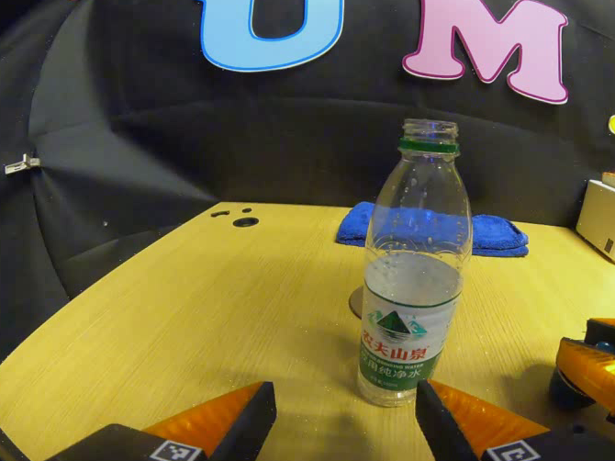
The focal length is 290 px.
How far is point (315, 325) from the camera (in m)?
0.30
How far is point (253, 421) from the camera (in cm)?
10.8
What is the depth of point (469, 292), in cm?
35.8
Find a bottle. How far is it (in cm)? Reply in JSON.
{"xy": [418, 250], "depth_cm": 14.6}
